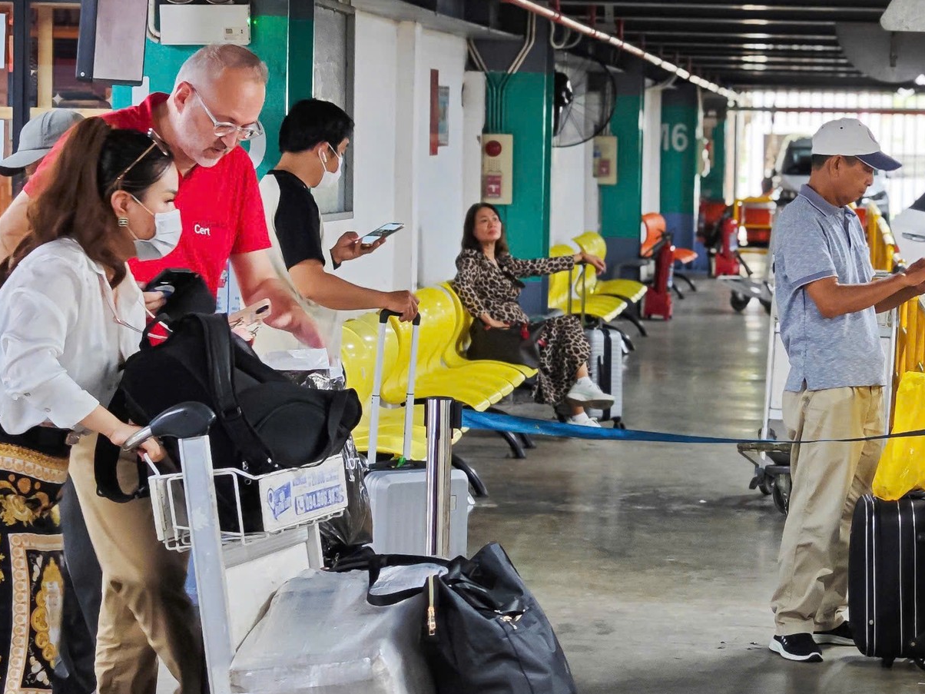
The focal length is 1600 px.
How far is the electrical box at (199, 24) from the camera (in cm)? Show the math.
Endpoints: (159, 24), (249, 24)
Physical size ≈ 39.5 cm
Apparent size = 249 - 159 = 90 px
Depth = focal length * physical size / apparent size = 1600 * 39.5 / 90 = 702.2 cm
